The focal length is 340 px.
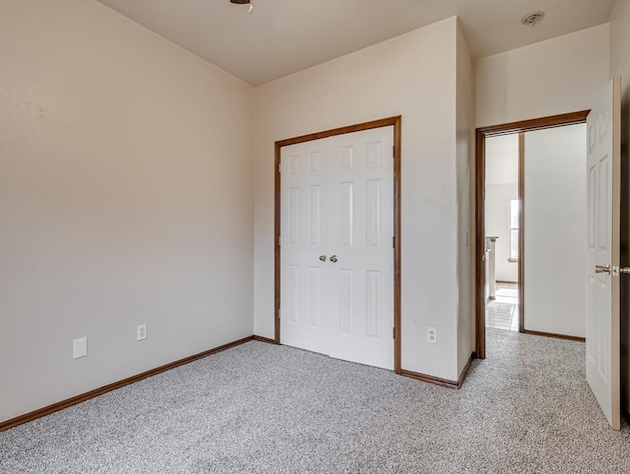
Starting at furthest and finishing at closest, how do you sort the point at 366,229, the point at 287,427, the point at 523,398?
1. the point at 366,229
2. the point at 523,398
3. the point at 287,427

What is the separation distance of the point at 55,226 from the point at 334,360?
2.30m

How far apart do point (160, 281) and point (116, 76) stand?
1545 millimetres

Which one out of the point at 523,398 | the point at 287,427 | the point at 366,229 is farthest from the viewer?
the point at 366,229

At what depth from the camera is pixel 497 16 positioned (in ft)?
7.90

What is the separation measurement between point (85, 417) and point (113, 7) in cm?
270

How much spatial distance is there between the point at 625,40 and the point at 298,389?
3.12 metres

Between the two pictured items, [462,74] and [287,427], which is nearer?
[287,427]

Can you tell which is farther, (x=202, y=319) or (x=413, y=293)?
(x=202, y=319)

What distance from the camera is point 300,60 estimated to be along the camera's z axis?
10.0 ft

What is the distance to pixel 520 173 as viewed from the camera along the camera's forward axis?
398 cm

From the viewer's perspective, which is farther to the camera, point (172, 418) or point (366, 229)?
point (366, 229)

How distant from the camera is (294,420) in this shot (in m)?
1.97

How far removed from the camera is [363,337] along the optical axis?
2.86 m

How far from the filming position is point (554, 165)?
3759 mm

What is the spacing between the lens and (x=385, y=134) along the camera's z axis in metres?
2.74

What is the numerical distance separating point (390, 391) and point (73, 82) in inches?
117

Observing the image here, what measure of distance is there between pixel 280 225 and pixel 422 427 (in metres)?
2.16

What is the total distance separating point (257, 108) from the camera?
11.8 feet

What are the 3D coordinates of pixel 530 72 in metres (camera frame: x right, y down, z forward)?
(1.82, -1.38, 2.82)

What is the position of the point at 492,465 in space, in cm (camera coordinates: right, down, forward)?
(84, 108, 158)

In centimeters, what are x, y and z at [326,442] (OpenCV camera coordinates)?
(6, 107, 175)

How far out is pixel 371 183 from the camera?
2.82m
